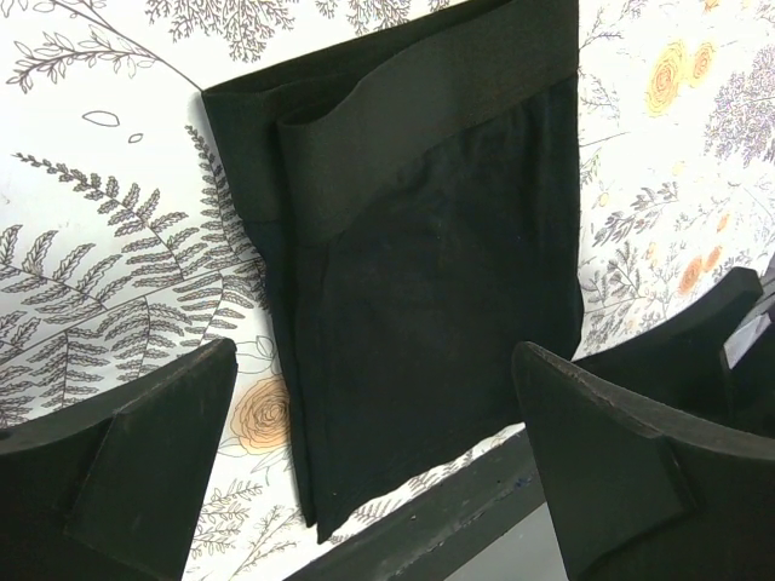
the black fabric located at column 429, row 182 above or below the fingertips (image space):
above
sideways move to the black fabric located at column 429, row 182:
0.022 meters right
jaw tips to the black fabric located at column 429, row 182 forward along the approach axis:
0.078 meters
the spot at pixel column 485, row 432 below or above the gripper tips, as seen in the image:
below
